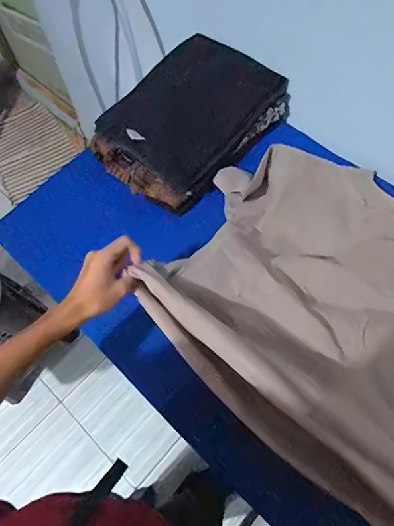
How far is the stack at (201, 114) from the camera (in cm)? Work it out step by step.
Edges: (248, 56), (123, 183)
Actual span ≈ 38.4 cm
Span in pixels = √((248 - 123)² + (183 - 56)²) = 178 px
Focal length ≈ 370 px
Distance from the camera = focal length × actual span / span in pixels = 370 × 38.4 / 178 = 79.8 cm
